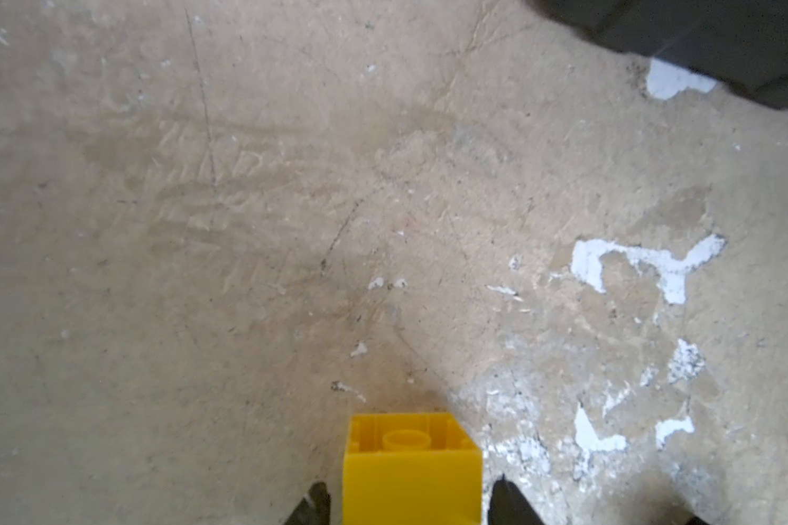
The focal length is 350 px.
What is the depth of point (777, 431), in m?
0.131
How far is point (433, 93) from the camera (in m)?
0.115
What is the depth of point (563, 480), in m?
0.118
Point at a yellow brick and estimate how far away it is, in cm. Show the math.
Position in the image: (411, 468)
Endpoints: (343, 481), (481, 477)
Apparent size = √((481 − 343)² + (481 − 477)²) = 138 px
Physical size ≈ 3.1 cm
Distance = focal length × physical size ÷ apparent size = 350 × 3.1 ÷ 138 = 7.9 cm
